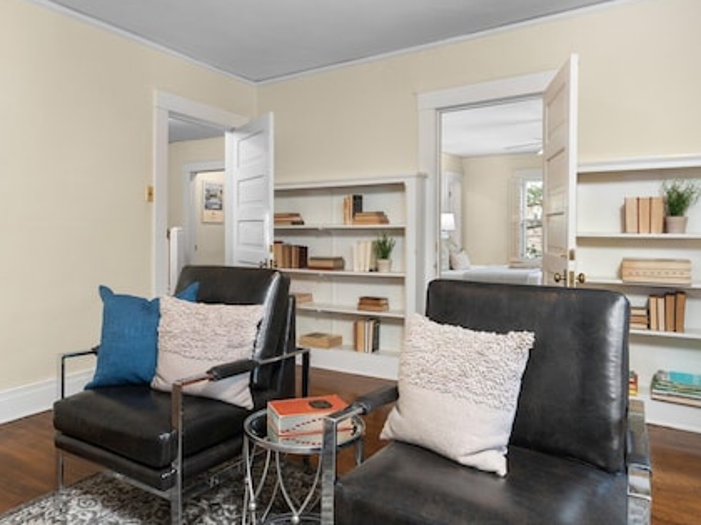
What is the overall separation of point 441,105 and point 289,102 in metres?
1.49

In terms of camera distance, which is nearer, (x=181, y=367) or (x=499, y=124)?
(x=181, y=367)

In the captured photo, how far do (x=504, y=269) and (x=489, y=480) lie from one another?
261 inches

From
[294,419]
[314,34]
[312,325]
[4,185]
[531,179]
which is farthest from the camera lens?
[531,179]

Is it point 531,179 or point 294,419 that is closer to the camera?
point 294,419

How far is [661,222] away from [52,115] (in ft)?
12.5

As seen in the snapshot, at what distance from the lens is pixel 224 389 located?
203cm

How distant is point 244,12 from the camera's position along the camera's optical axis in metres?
3.41

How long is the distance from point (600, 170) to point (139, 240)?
319 cm

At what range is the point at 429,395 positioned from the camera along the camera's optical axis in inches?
64.2

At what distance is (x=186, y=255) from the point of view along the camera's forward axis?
7.21 metres

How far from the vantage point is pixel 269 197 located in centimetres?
401

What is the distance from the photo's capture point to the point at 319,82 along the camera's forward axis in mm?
4635

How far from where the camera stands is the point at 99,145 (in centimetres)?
352

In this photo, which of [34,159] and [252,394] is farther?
[34,159]

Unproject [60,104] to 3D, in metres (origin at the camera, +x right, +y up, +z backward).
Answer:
(-1.90, 1.04, -3.28)

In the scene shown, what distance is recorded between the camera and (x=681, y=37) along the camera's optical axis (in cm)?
324

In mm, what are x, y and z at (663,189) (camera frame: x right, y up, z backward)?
(1897, 454, -3335)

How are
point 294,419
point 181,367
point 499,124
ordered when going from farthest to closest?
point 499,124
point 181,367
point 294,419

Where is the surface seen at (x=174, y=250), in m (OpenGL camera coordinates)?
(-1.53, 0.10, -4.44)

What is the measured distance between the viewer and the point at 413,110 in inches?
166

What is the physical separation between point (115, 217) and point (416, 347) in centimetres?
276

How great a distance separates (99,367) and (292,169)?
303 cm
